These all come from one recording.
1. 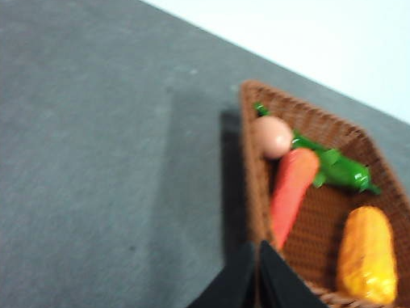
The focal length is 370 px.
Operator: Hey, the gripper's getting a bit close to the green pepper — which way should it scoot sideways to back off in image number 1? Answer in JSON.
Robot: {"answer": "left"}
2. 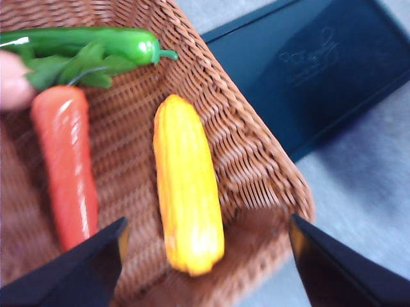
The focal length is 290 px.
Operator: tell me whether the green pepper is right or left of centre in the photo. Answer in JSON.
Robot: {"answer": "left"}
